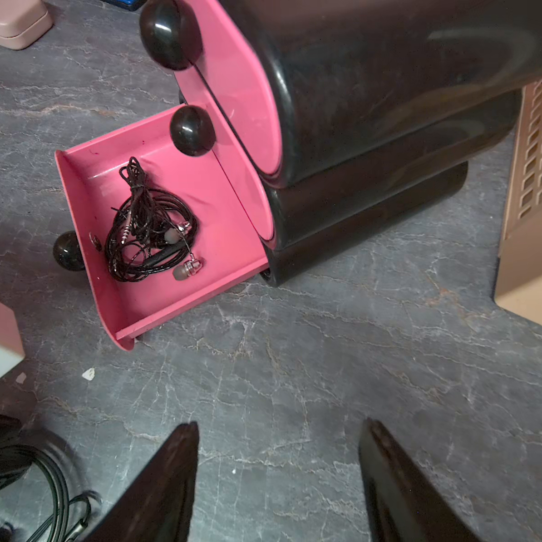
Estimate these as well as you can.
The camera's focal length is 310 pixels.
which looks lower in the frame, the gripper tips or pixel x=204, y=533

Pixel x=204, y=533 is lower in the frame.

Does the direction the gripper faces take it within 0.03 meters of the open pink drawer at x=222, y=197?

No.

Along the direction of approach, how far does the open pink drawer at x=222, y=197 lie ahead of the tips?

22 centimeters in the pointing direction.

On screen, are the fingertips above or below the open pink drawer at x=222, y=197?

The fingertips appear below the open pink drawer at x=222, y=197 in the picture.

